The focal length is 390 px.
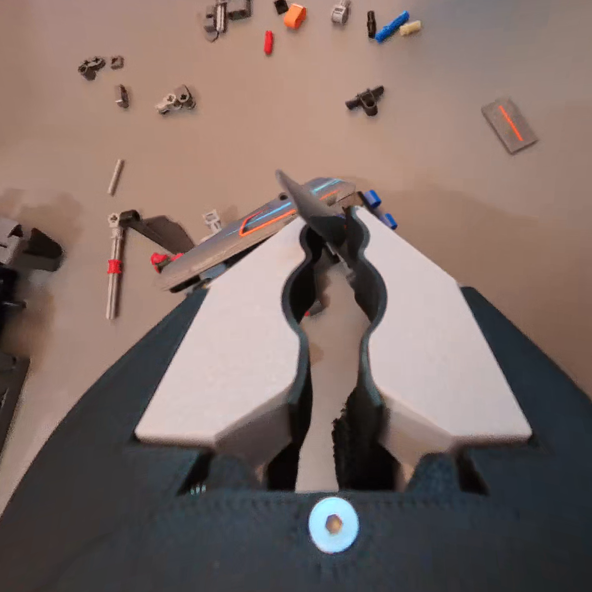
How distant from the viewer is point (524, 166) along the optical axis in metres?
0.191

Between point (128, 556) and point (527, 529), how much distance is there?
0.158ft

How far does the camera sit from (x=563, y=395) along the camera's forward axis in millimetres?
67

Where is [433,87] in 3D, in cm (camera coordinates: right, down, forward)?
(8.2, -12.3, 20.9)

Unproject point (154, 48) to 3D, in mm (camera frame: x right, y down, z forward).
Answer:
(-95, -172, 265)

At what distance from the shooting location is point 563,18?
0.629 ft

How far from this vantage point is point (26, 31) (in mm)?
298

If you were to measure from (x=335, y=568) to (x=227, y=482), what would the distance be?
0.019 metres

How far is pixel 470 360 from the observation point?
74mm

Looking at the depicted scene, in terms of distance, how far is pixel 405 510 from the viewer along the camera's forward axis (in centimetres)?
5.3

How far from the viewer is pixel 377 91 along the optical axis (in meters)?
0.212

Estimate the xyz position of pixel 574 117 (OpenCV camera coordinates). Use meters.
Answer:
(0.151, -0.096, 0.186)

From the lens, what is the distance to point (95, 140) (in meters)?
0.268

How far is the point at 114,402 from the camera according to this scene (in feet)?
0.246
